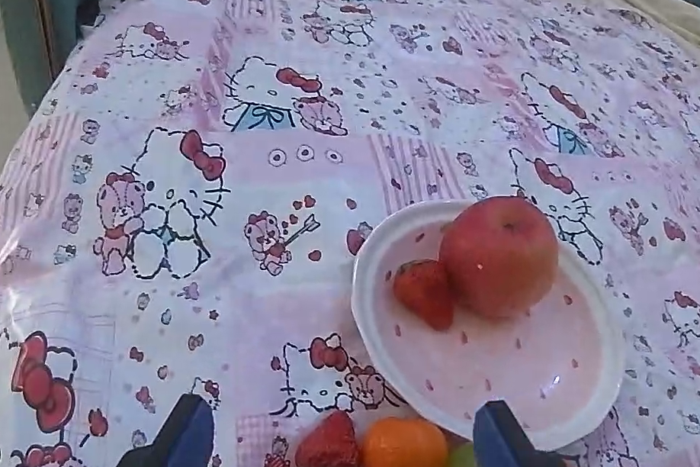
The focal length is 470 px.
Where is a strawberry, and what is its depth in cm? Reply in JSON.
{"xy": [421, 283], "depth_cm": 29.5}
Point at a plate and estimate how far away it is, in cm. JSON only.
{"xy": [552, 362], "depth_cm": 30.4}
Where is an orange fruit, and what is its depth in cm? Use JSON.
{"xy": [404, 452], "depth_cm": 21.5}
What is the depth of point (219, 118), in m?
0.372
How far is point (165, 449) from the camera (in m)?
0.090
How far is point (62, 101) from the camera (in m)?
0.318
